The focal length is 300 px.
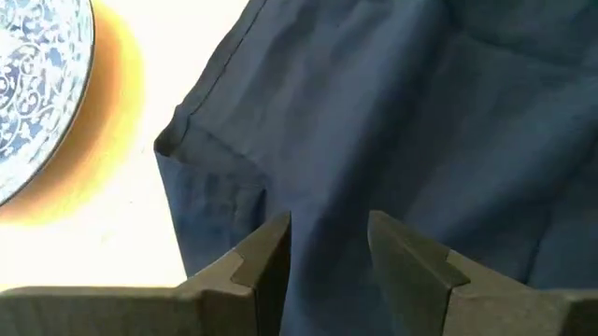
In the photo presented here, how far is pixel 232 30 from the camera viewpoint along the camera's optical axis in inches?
7.92

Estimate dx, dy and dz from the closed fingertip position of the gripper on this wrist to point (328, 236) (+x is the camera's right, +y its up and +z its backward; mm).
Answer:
(4, -14, -41)

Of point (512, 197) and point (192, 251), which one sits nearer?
point (512, 197)

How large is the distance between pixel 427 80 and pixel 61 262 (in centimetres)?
25.6

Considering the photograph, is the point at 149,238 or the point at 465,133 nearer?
the point at 465,133

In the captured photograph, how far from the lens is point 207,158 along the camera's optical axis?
18.4 cm

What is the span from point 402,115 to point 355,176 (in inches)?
1.58

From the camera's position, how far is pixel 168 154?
18.9cm

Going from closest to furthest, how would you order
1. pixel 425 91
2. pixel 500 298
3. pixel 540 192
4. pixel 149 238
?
1. pixel 500 298
2. pixel 540 192
3. pixel 425 91
4. pixel 149 238

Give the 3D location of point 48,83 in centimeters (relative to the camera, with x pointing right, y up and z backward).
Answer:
(-19.0, 6.6, -22.5)

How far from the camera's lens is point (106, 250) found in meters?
0.194

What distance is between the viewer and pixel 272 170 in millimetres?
173

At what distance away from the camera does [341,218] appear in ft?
0.498

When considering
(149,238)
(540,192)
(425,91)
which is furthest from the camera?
(149,238)

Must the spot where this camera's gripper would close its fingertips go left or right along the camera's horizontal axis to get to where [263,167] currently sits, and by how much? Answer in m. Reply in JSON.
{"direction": "left", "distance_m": 0.031}

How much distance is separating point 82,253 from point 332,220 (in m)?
0.170

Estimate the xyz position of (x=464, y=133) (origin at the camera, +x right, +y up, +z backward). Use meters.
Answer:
(0.082, 0.019, -0.150)

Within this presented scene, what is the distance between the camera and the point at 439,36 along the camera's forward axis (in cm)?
15.9

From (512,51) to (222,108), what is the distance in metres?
0.164

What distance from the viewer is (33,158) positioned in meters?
0.205

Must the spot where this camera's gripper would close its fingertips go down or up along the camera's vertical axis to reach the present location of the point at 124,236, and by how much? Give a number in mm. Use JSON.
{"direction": "down", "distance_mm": 23}

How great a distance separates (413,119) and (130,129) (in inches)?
7.23

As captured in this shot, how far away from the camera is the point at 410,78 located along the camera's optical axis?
6.14 inches

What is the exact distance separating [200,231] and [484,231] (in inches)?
5.69

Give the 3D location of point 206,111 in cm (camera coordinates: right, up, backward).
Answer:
(-6.1, 3.8, -19.4)

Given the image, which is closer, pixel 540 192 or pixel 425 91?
pixel 540 192

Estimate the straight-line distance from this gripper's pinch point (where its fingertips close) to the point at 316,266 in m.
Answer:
0.049
